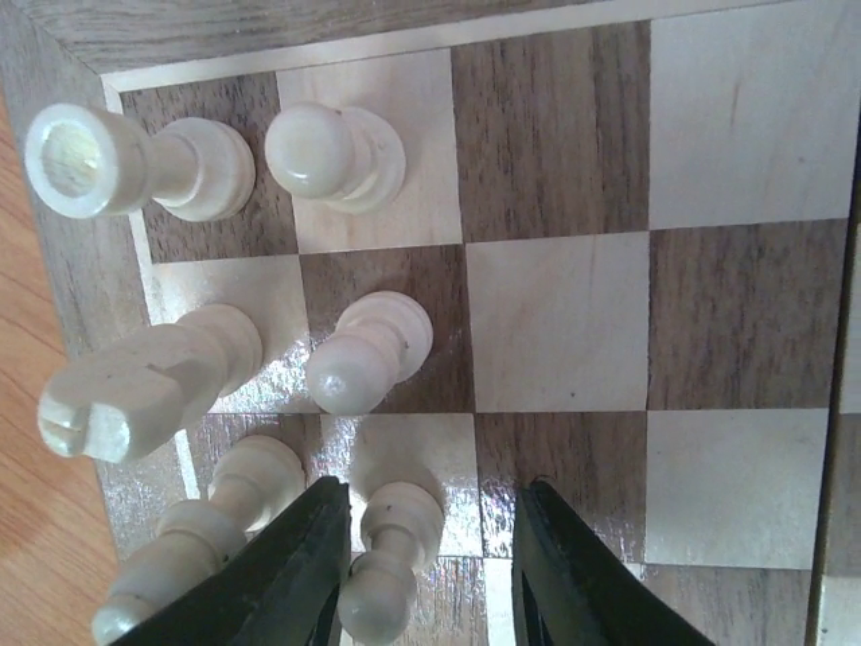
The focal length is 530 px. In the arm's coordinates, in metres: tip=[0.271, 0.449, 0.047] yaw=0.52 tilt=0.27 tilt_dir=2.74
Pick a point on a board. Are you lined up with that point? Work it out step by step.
Board: at (565, 325)
Spot straight below the gripper: (436, 508)
Offset right in the image ≈ 0.021 m
Offset up in the image ≈ 0.034 m
Image right, in the arm's axes = (cos(yaw), sin(yaw)) = (cos(0.52), sin(0.52)) = (0.868, 0.497)
Image up, in the arm's axes = (-sin(yaw), cos(yaw)) = (-0.497, 0.868)
Move = offset right × image right + offset up × image up = 0.021 × (0.868, 0.497) + 0.034 × (-0.497, 0.868) = (0.001, 0.040) m
New position = tip + move = (0.271, 0.449) + (0.001, 0.040) = (0.272, 0.489) m
Length of the move = √(0.001² + 0.040²) = 0.040 m
Lined up (within 0.02 m)? 0.040 ≥ 0.02, so no
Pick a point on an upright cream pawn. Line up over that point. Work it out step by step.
Upright cream pawn: at (397, 532)
Spot straight below the gripper: (436, 508)
Offset right in the image ≈ -0.006 m
Offset up in the image ≈ -0.001 m
Image right, in the arm's axes = (cos(yaw), sin(yaw)) = (cos(0.52), sin(0.52)) = (0.868, 0.497)
Image up, in the arm's axes = (-sin(yaw), cos(yaw)) = (-0.497, 0.868)
Move = offset right × image right + offset up × image up = -0.006 × (0.868, 0.497) + (-0.001) × (-0.497, 0.868) = (-0.005, -0.004) m
New position = tip + move = (0.271, 0.449) + (-0.005, -0.004) = (0.266, 0.445) m
Length of the move = √((-0.005)² + (-0.004)²) = 0.006 m
Lined up before moving (within 0.02 m)? 0.006 < 0.02, so yes
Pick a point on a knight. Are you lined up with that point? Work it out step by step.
Knight: at (136, 390)
Spot straight below the gripper: (436, 508)
Offset right in the image ≈ -0.036 m
Offset up in the image ≈ 0.030 m
Image right, in the arm's axes = (cos(yaw), sin(yaw)) = (cos(0.52), sin(0.52)) = (0.868, 0.497)
Image up, in the arm's axes = (-sin(yaw), cos(yaw)) = (-0.497, 0.868)
Move = offset right × image right + offset up × image up = -0.036 × (0.868, 0.497) + 0.030 × (-0.497, 0.868) = (-0.046, 0.008) m
New position = tip + move = (0.271, 0.449) + (-0.046, 0.008) = (0.225, 0.457) m
Length of the move = √((-0.046)² + 0.008²) = 0.047 m
Lined up (within 0.02 m)? 0.047 ≥ 0.02, so no
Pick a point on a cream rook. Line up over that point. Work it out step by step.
Cream rook: at (81, 162)
Spot straight below the gripper: (436, 508)
Offset right in the image ≈ -0.042 m
Offset up in the image ≈ 0.060 m
Image right, in the arm's axes = (cos(yaw), sin(yaw)) = (cos(0.52), sin(0.52)) = (0.868, 0.497)
Image up, in the arm's axes = (-sin(yaw), cos(yaw)) = (-0.497, 0.868)
Move = offset right × image right + offset up × image up = -0.042 × (0.868, 0.497) + 0.060 × (-0.497, 0.868) = (-0.066, 0.031) m
New position = tip + move = (0.271, 0.449) + (-0.066, 0.031) = (0.205, 0.480) m
Length of the move = √((-0.066)² + 0.031²) = 0.073 m
Lined up before moving (within 0.02 m)? 0.073 ≥ 0.02, so no
